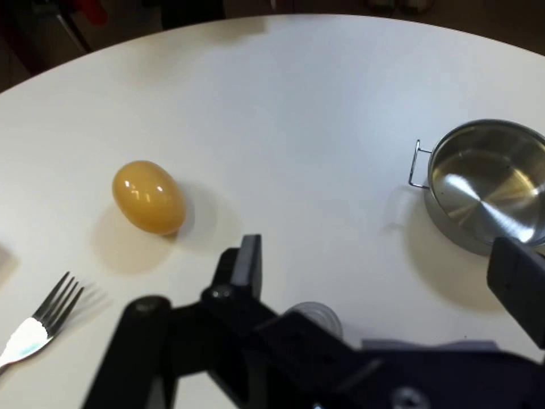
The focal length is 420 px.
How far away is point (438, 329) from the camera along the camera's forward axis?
0.924 feet

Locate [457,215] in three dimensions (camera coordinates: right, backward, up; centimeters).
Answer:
(14.1, -30.9, -0.8)

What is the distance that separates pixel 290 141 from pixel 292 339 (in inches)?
10.62

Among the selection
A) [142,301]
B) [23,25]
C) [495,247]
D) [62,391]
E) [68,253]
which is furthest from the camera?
[23,25]

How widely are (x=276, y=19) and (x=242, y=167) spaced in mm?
162

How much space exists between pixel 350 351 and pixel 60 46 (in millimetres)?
1358

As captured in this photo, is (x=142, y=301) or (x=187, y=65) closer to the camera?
(x=142, y=301)

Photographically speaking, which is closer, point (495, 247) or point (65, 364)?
point (495, 247)

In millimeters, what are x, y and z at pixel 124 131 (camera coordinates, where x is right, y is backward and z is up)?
(-126, -362, 62)

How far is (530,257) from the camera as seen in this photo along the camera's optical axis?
0.133m

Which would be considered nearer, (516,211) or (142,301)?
(142,301)

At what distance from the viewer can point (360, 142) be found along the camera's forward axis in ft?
1.123

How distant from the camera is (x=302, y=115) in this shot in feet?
1.170

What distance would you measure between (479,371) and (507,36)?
1595 mm

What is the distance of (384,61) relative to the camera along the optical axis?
0.374 m

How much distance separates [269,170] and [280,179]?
12 millimetres

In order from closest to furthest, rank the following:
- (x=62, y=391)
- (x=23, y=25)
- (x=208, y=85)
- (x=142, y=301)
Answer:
(x=142, y=301) < (x=62, y=391) < (x=208, y=85) < (x=23, y=25)

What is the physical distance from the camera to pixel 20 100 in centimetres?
38.3

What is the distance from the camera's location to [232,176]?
338 mm

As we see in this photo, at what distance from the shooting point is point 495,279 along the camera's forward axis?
15.2cm

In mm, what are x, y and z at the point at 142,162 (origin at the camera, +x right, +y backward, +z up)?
(-93, -304, 30)

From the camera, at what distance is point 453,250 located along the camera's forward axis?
302 millimetres

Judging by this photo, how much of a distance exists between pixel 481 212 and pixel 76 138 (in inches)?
13.15
